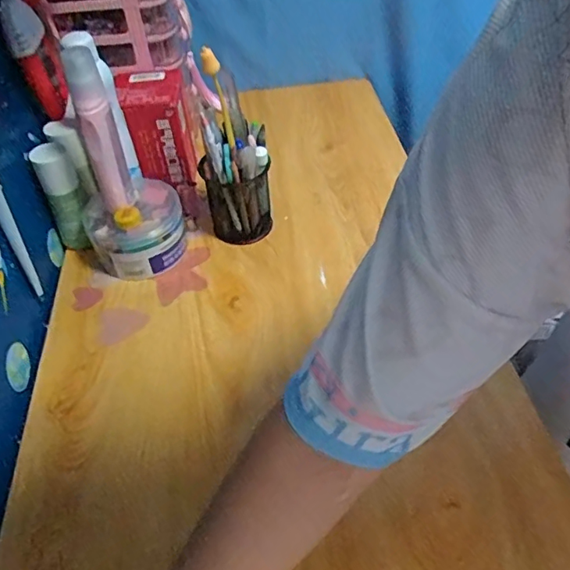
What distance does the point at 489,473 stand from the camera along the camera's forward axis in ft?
1.58

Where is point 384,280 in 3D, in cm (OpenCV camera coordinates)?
(5.2, -0.2, 27.1)

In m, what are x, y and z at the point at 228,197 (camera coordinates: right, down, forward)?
(-0.072, -0.111, 0.670)

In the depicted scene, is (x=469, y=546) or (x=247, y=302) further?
(x=247, y=302)

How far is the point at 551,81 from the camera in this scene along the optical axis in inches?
7.62

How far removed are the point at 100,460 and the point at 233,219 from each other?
1.113 ft

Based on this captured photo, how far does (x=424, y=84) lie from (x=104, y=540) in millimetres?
893

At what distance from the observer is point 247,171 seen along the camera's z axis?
0.64m

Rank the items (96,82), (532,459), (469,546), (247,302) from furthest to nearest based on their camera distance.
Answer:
(247,302)
(96,82)
(532,459)
(469,546)

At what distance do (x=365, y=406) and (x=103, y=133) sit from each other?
0.45 m

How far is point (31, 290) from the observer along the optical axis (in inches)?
24.78

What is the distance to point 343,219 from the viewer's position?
2.450 feet

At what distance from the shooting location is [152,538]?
1.533ft

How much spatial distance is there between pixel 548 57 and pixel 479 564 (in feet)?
1.31

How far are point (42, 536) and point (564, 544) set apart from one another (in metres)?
0.45

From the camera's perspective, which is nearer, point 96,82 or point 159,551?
point 159,551

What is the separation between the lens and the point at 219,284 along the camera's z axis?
0.68m

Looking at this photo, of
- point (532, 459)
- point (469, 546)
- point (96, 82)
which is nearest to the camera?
point (469, 546)

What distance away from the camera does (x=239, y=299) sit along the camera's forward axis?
0.66 m

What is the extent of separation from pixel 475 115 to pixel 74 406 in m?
0.50

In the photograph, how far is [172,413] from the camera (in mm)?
547

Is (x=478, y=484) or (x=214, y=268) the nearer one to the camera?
(x=478, y=484)

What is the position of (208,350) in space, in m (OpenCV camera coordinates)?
(-0.087, 0.074, 0.600)
